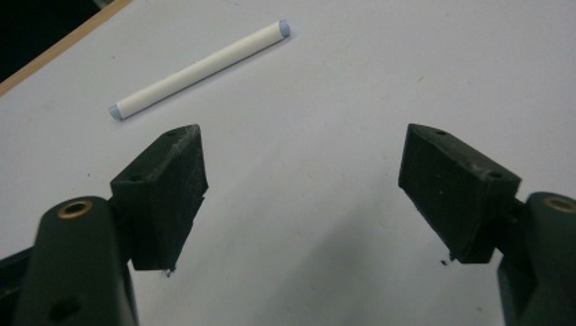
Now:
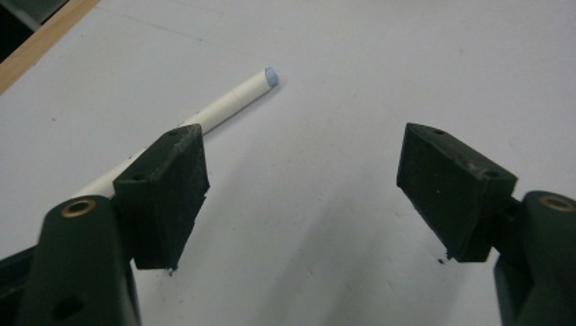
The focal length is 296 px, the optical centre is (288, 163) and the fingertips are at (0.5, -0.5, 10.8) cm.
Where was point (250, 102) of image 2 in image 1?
[264, 47]
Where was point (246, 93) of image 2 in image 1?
[262, 38]
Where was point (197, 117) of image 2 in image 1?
[217, 53]
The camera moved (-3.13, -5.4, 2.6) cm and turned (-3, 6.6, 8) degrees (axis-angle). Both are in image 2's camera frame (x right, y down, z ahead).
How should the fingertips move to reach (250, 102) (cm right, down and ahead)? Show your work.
In image 1: (264, 47)
Lens distortion: small
Without the rotation = (264, 47) rotated by (3, -6.6, -8) degrees = (211, 33)
Disparity in y = 33 - 102 = -69 px
Pixels from centre = 33 - 163 = -130 px
Depth = (focal length * move down - pixels from centre * move ahead) / disparity = (296 * (-5.4) - (-130) * 2.6) / (-69) = (-1598.4 - (-338)) / (-69) = -1260.4 / (-69) = 18.3 cm
Right of the camera = (x - centre x) * depth / focal length = (250 - 288) * 18.3 / 296 = -2.3 cm
Down from the camera = (y - centre y) * depth / focal length = (102 - 163) * 18.3 / 296 = -3.8 cm
Offset = (right, down, depth) - fingertips = (-2.3, -3.8, 18.3) - (0.5, -0.5, 10.8) = (-2.8, -3.3, 7.5) cm
Between the fingers? no
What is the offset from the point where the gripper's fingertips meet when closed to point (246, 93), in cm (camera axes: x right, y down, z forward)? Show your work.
In image 1: (262, 38)
Lens distortion: small
Without the rotation = (262, 38) rotated by (3, -6.6, -8) degrees = (207, 24)
Disparity in y = 24 - 93 = -69 px
Pixels from centre = 24 - 163 = -139 px
Depth = (focal length * move down - pixels from centre * move ahead) / disparity = (296 * (-5.4) - (-139) * 2.6) / (-69) = (-1598.4 - (-361.4)) / (-69) = -1237 / (-69) = 17.9 cm
Right of the camera = (x - centre x) * depth / focal length = (246 - 288) * 17.9 / 296 = -2.5 cm
Down from the camera = (y - centre y) * depth / focal length = (93 - 163) * 17.9 / 296 = -4.2 cm
Offset = (right, down, depth) - fingertips = (-2.5, -4.2, 17.9) - (0.5, -0.5, 10.8) = (-3.0, -3.7, 7.1) cm
Between the fingers? no
